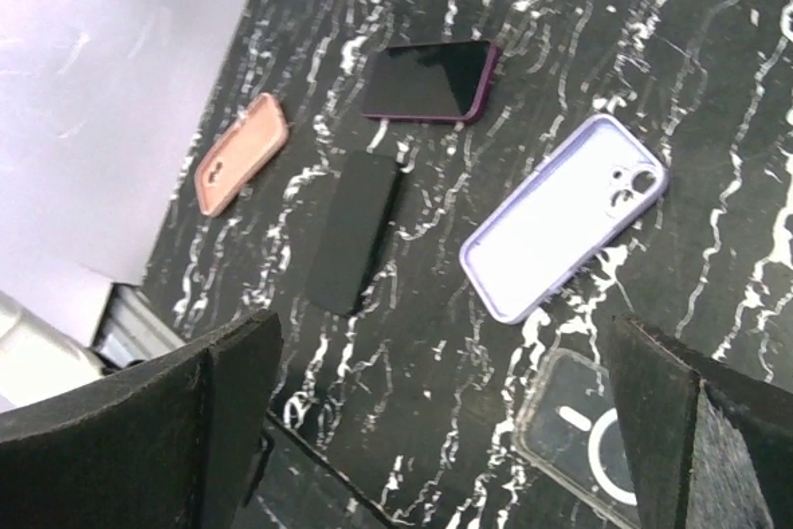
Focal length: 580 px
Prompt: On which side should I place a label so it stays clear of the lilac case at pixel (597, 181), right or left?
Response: left

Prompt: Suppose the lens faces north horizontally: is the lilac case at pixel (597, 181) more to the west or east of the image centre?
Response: east

